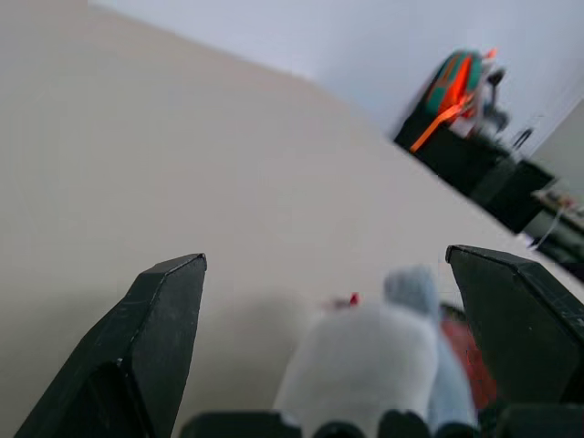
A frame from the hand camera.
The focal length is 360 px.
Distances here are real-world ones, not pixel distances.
pixel (501, 370) to pixel (471, 140) dist:
112.0 centimeters
line length pixel (480, 121) to pixel (274, 307):
108.8 centimeters
depth excess of pixel (274, 307) over pixel (501, 370):
11.8 centimeters
pixel (480, 121) camera depth:
105.6 centimeters
d(pixel (543, 305), pixel (172, 379)):
7.5 centimeters
which nearer pixel (172, 379) vs pixel (471, 140):
pixel (172, 379)
distance from camera to pixel (375, 308):
10.7 centimeters
